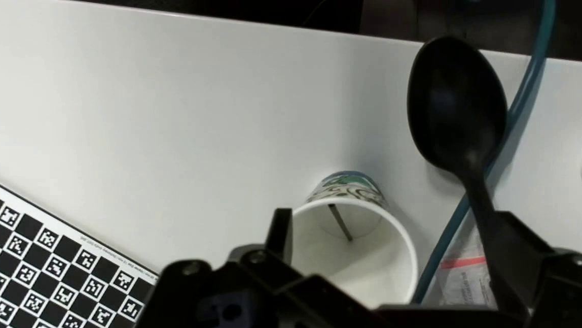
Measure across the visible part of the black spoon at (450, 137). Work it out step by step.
Real span ≈ 6.1 cm
Opposite edges: (411, 134), (499, 142)
Apparent span = √((499 − 411)² + (142 − 134)²) = 88 px
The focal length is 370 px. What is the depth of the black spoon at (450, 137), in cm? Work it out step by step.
Depth = focal length × real span / apparent span = 370 × 6.1 / 88 = 25.6 cm
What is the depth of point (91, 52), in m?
0.30
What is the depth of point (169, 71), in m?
0.30
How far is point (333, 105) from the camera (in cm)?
29.5
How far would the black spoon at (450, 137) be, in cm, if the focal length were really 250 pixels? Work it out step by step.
Depth = focal length × real span / apparent span = 250 × 6.1 / 88 = 17.3 cm
